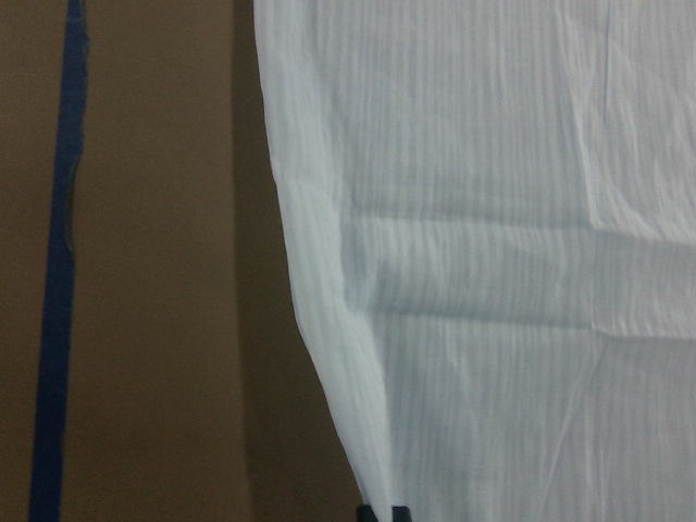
Q1. How far does the camera sit from the point at (550, 38) in inches? Number only.
A1. 9.4

Q2. How far does the camera sit from the point at (579, 352) in inches? Number only.
A2. 8.2

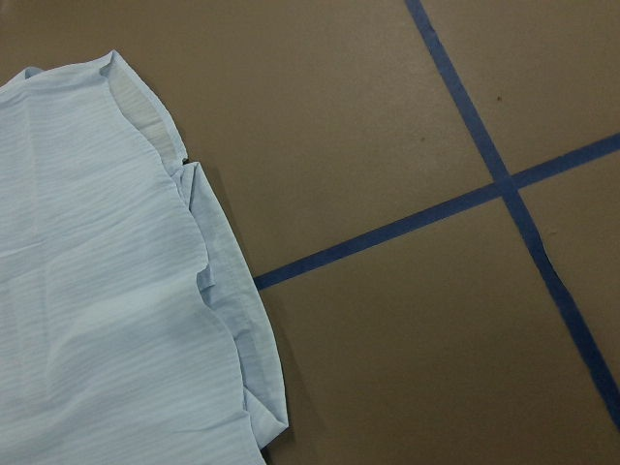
Q3. How far does the camera sit from the point at (487, 34) in inches? Number only.
A3. 12.2

Q4. How far does the camera sit from the point at (81, 76) in inches? Number only.
A4. 16.3

